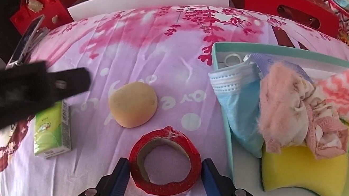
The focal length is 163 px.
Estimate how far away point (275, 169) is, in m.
0.093
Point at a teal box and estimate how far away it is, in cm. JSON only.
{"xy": [230, 148], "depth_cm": 10.7}
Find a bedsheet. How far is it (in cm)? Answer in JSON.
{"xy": [134, 43], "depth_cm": 22.1}
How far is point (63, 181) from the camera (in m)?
0.142
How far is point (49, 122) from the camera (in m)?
0.152
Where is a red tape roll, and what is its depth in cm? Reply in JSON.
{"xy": [165, 165], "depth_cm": 13.8}
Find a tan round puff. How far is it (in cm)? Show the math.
Position in the image: (133, 104)
Edge pixels: (112, 115), (156, 93)
Apparent size = √((156 − 112)² + (115 − 93)²) = 49 px
Actual size ≈ 4.9 cm
Depth = focal length × actual size / apparent size = 163 × 4.9 / 49 = 16.3 cm
